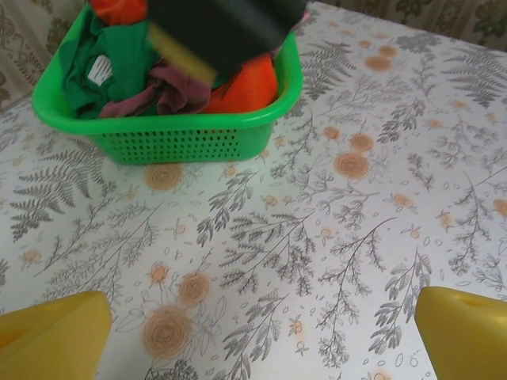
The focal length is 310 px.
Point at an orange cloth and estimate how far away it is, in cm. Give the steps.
Pixel: (252, 90)
Opposite edges: (204, 110), (275, 75)
Span in pixels = sqrt((275 - 204)^2 + (110 - 75)^2) = 79 px
True span: about 8.2 cm
Distance from the camera = focal length * true span / span in pixels = 310 * 8.2 / 79 = 32.2 cm
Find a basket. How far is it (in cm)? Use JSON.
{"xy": [234, 136], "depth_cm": 31.2}
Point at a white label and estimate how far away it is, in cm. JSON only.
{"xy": [101, 71], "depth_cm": 32.3}
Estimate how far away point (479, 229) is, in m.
0.307
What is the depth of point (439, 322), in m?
0.083
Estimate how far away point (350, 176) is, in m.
0.350
